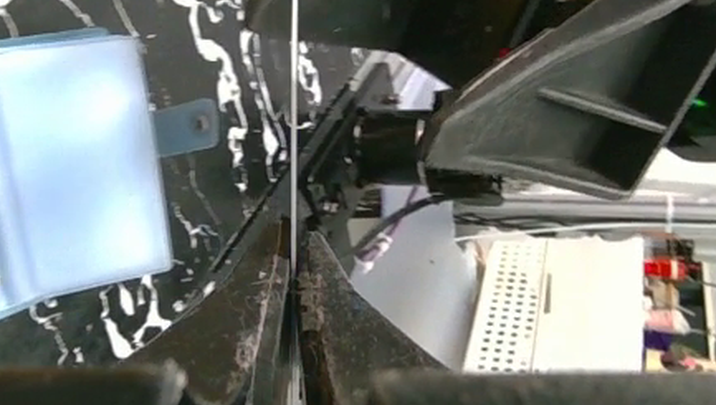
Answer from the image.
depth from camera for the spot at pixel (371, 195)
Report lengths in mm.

623 mm from the camera.

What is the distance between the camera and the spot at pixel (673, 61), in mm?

I'd estimate 204 mm.

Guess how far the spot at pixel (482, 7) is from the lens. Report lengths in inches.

Estimated at 9.6 in.

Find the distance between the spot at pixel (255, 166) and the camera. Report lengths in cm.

Depth: 45.4 cm.

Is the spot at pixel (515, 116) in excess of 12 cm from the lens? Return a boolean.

true

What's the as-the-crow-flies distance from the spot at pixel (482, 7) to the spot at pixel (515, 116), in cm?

Roughly 7.4 cm.

